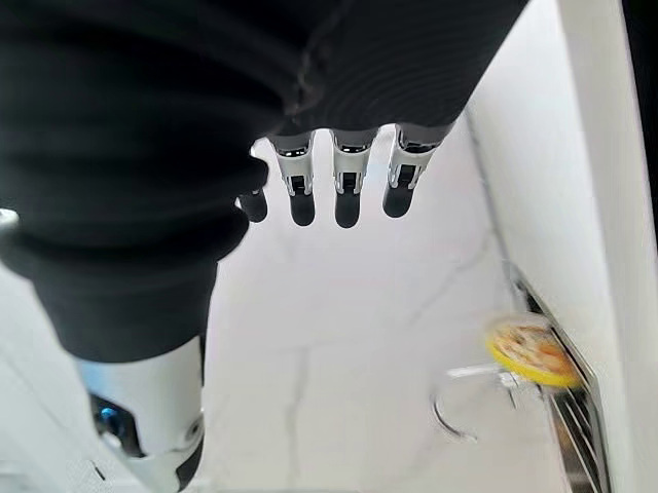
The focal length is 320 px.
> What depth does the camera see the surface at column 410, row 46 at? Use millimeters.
68
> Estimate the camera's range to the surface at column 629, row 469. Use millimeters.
432
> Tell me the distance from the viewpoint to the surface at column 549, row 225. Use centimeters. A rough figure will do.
47
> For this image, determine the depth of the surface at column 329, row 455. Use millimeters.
960
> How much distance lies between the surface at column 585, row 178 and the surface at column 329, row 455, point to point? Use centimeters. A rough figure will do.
94
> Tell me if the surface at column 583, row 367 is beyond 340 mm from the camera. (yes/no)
Yes.
